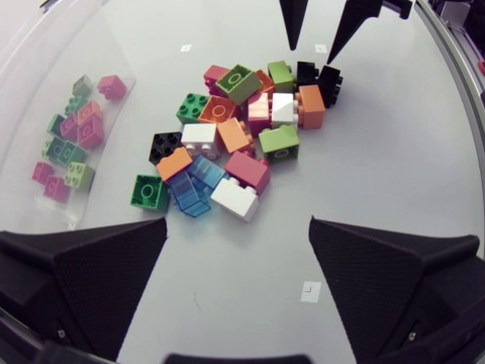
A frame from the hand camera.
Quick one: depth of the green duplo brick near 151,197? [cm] 20.2 centimetres.
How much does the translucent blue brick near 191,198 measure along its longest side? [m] 0.040 metres.
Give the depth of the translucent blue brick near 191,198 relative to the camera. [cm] 18.4 centimetres.
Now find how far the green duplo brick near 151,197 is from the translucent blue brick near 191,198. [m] 0.047 metres.
